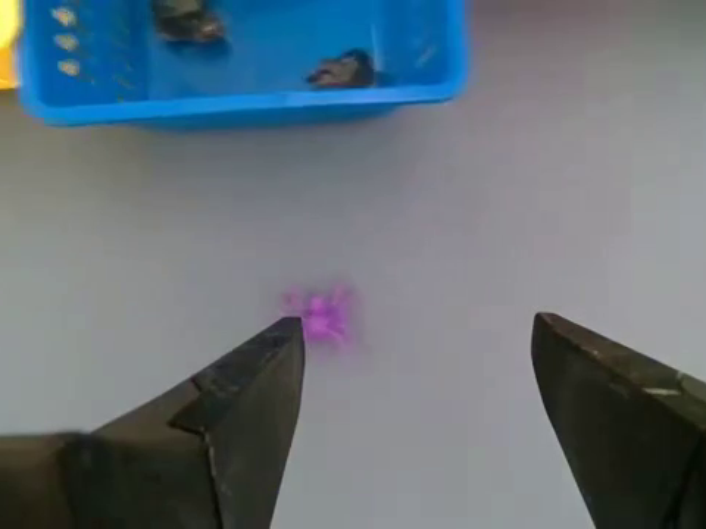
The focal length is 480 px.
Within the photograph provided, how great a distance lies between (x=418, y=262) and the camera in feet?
0.59

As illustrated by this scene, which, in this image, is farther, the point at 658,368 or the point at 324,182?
the point at 324,182

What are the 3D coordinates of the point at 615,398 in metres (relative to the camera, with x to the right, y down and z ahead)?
(0.042, 0.021, 0.073)

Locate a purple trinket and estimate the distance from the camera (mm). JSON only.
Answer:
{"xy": [325, 312], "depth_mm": 175}

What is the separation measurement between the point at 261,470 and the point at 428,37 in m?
0.13

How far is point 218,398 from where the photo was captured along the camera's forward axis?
0.07m

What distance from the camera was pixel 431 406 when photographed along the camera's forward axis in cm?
18.0

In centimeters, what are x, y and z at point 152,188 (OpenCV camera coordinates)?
(-7.2, -2.7, 17.4)

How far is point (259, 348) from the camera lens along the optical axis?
0.286 feet

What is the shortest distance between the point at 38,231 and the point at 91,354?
47 mm

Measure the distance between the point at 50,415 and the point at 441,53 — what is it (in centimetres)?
17.6

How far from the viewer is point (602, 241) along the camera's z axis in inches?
7.34

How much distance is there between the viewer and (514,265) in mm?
184

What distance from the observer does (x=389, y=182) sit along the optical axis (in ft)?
0.59

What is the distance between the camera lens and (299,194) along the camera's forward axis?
0.18 metres

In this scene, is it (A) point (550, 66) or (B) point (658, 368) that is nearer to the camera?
(B) point (658, 368)

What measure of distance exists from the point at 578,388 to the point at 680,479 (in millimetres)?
25
